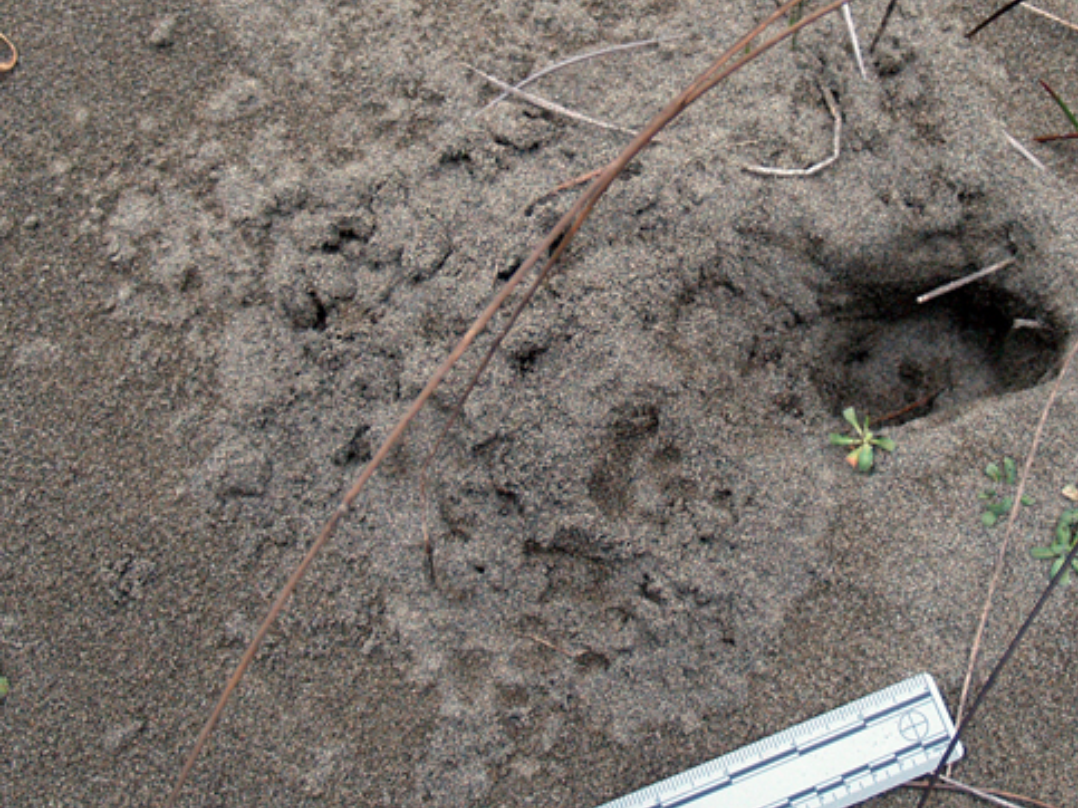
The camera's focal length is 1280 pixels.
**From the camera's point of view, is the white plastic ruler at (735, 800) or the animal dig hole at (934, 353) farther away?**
The animal dig hole

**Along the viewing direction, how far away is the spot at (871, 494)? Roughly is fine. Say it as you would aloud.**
Seventeen inches

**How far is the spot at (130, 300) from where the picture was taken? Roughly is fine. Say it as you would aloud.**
Eighteen inches

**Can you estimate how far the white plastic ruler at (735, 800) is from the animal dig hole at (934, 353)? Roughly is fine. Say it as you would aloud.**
Seven inches

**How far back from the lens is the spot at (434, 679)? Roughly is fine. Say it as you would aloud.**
Seventeen inches

